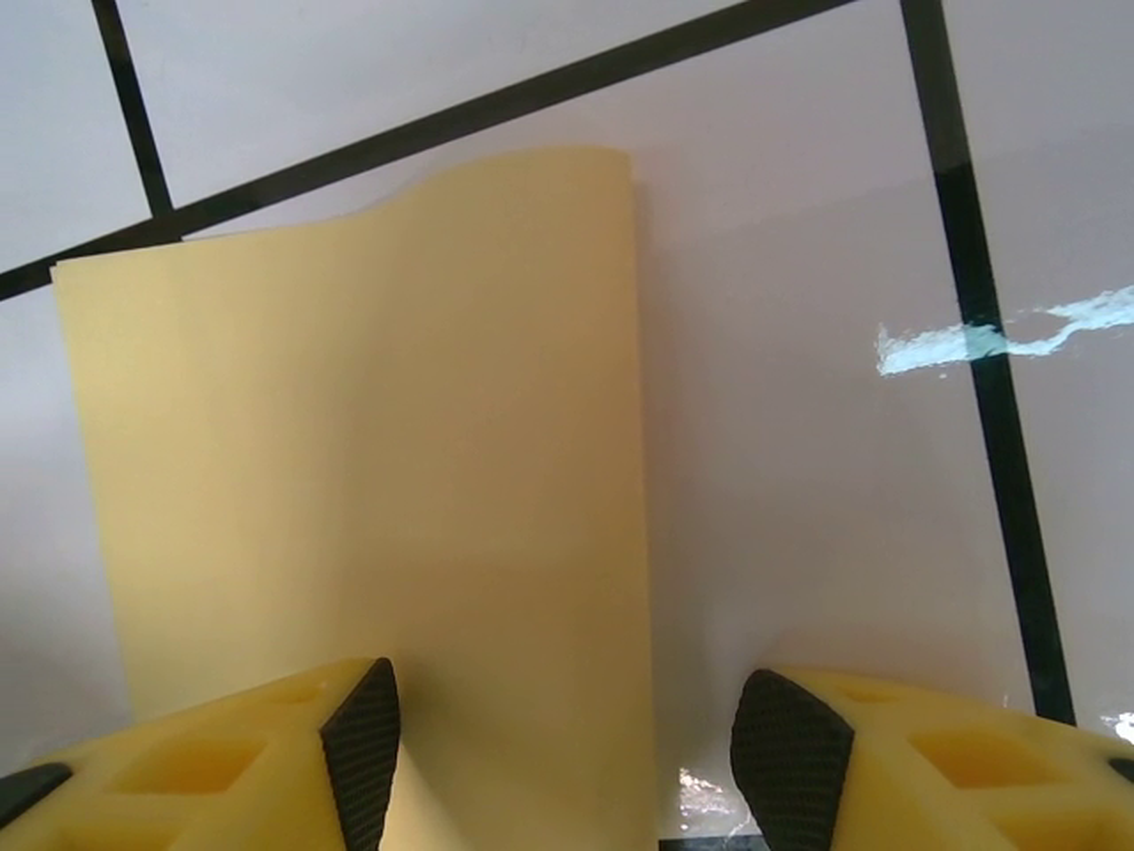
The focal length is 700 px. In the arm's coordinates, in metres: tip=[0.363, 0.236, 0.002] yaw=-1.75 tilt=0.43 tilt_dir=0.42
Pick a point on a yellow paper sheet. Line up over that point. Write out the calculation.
Yellow paper sheet: at (360, 424)
Going straight down, the gripper lands at: (581, 691)
Gap right in the image ≈ -0.028 m
Gap up in the image ≈ 0.037 m
Image right, in the arm's axes = (cos(yaw), sin(yaw)) = (cos(-1.75), sin(-1.75)) = (-0.178, -0.984)
Image up, in the arm's axes = (-sin(yaw), cos(yaw)) = (0.984, -0.178)
Move = gap right × image right + gap up × image up = -0.028 × (-0.178, -0.984) + 0.037 × (0.984, -0.178) = (0.041, 0.021) m
New position = tip + move = (0.363, 0.236) + (0.041, 0.021) = (0.404, 0.257) m
Length of the move = √(0.041² + 0.021²) = 0.046 m
Lined up before moving (within 0.02 m)? 0.046 ≥ 0.02, so no
